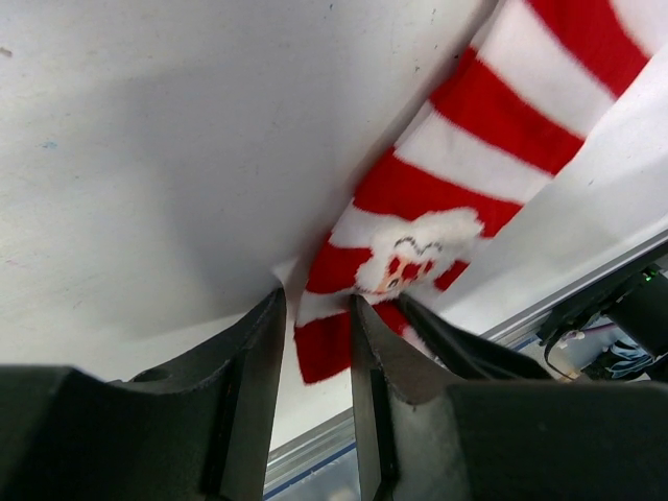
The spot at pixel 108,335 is 0.0 centimetres above the tabletop.
